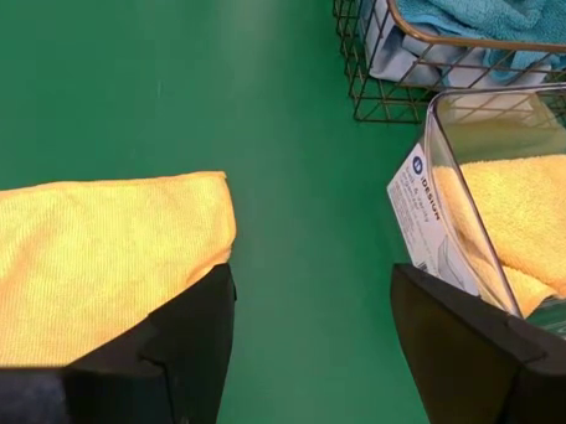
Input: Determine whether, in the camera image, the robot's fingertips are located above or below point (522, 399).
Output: Above
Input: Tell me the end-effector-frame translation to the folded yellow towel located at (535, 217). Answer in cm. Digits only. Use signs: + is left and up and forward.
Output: -18.2, -4.3, 18.0
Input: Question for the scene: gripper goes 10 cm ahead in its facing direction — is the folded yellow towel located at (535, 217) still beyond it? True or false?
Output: True
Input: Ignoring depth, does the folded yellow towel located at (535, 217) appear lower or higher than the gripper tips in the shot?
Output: Higher
